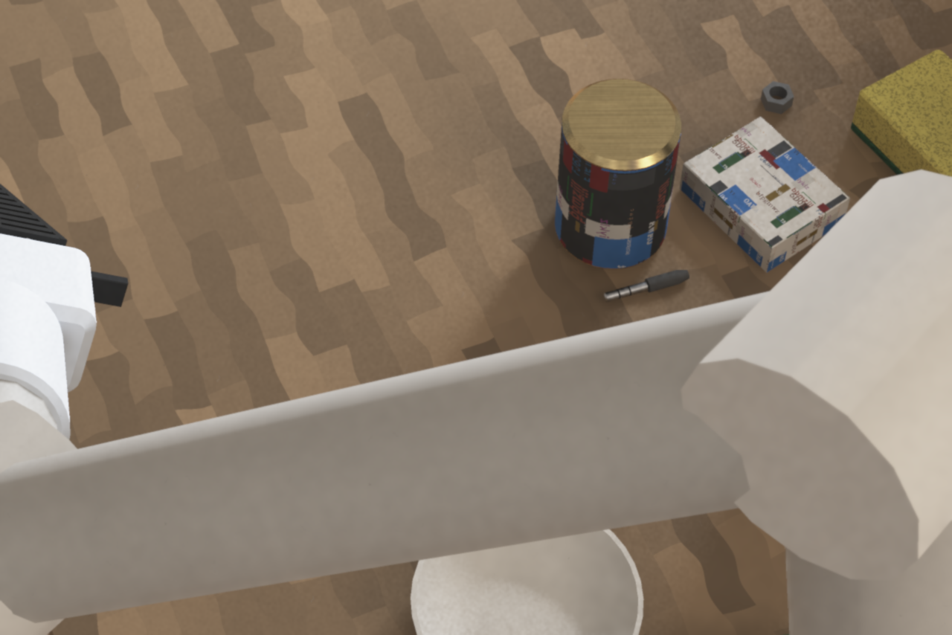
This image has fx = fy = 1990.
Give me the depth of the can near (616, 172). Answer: 1.21m
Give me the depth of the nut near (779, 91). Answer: 1.38m
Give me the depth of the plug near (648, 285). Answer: 1.28m
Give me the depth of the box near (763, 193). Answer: 1.30m
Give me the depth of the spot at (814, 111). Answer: 1.38m
